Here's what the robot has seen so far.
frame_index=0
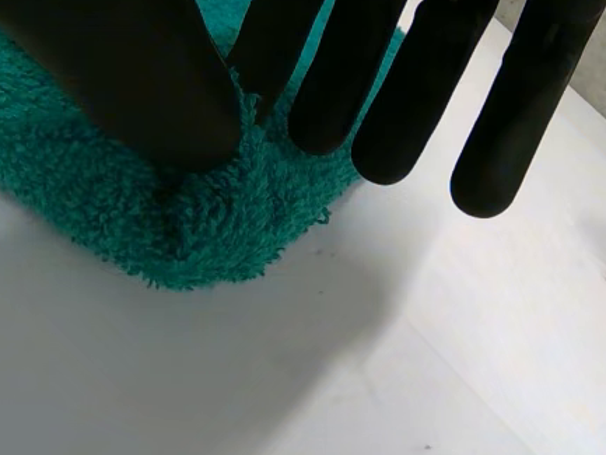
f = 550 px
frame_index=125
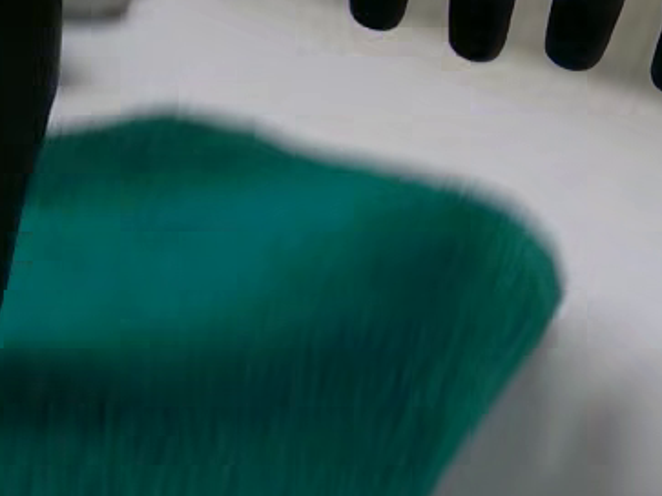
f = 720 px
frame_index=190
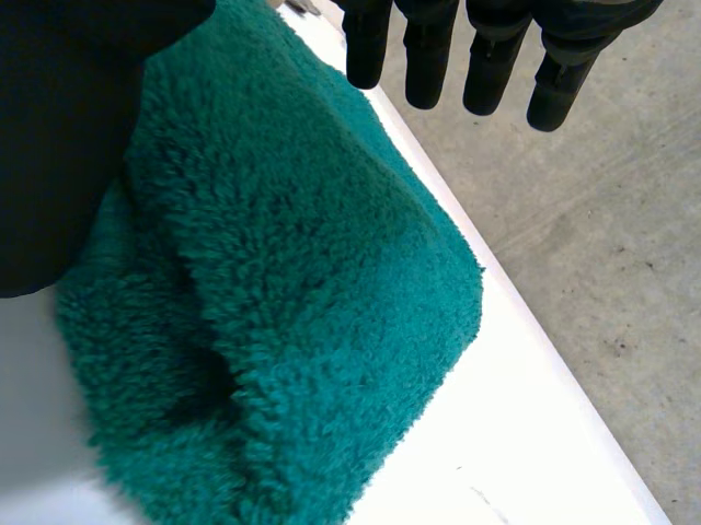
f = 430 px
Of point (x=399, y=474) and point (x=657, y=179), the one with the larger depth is point (x=657, y=179).
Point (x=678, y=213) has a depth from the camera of 0.580 meters.
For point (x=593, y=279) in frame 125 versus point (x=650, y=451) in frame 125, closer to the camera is point (x=650, y=451) in frame 125.
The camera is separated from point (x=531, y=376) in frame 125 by 0.231 meters.
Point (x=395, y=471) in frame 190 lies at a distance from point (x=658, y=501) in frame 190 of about 0.591 meters.
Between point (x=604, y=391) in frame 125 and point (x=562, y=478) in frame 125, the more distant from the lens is point (x=604, y=391) in frame 125.
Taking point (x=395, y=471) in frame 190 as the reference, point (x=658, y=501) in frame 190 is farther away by 0.388 meters.
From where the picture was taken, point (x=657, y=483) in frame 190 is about 0.552 meters away.
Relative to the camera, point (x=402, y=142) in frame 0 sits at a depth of 0.128 meters.
